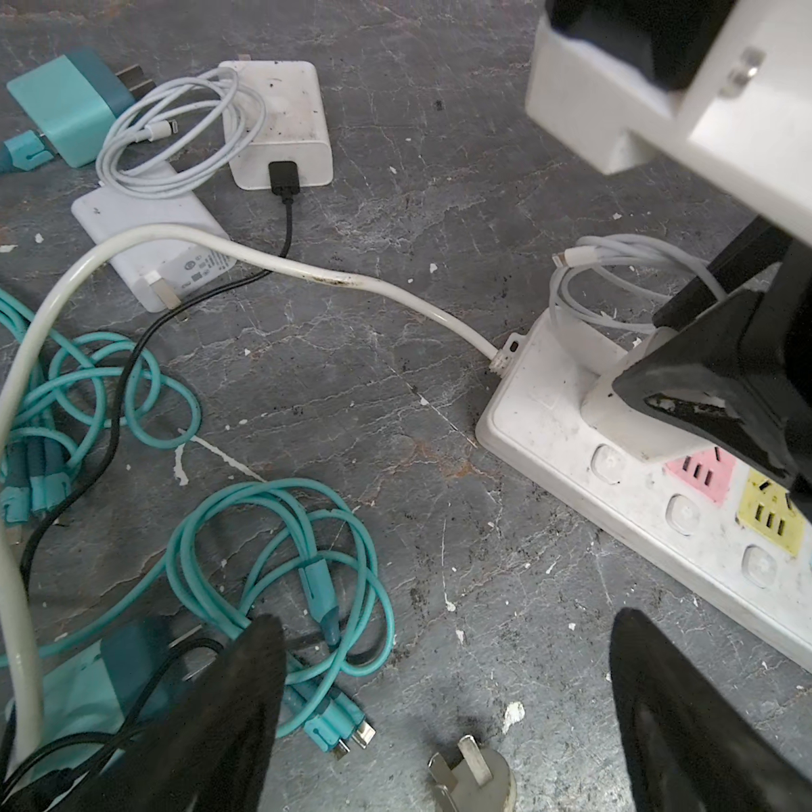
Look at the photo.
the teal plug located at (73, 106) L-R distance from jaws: 195 mm to the left
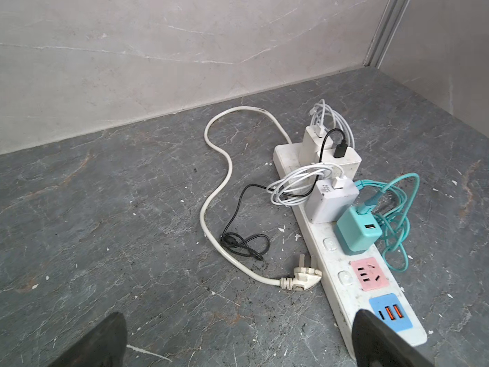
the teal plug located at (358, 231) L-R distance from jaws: 136 mm to the right
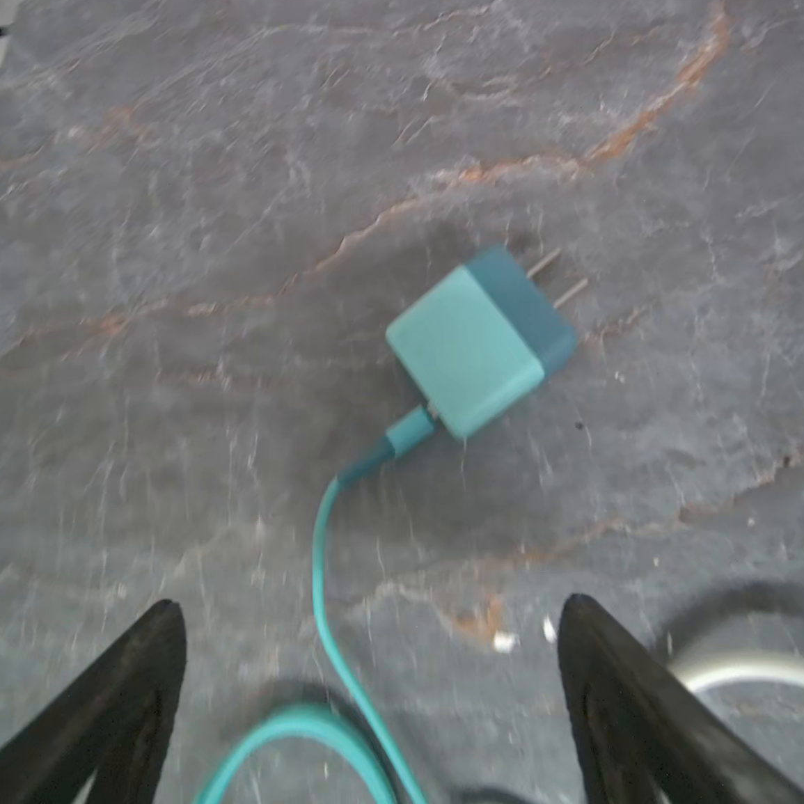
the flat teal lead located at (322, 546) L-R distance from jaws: 17 mm to the left
